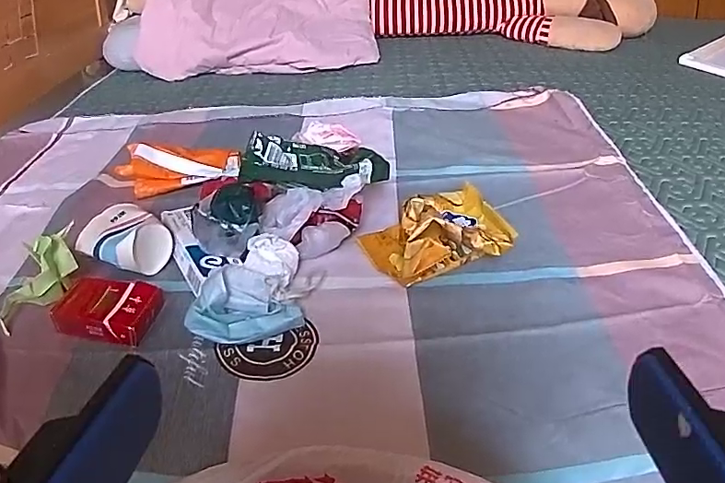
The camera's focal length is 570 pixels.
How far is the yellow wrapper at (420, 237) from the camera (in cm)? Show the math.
Actual span: about 12.0 cm
Edges: (367, 255), (496, 212)
Span in pixels = sqrt((496 - 367)^2 + (255 - 212)^2) = 136 px
Distance = focal length * actual span / span in pixels = 570 * 12.0 / 136 = 50.3 cm
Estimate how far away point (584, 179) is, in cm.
63.1
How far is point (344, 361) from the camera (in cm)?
40.2
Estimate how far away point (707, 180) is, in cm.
63.0
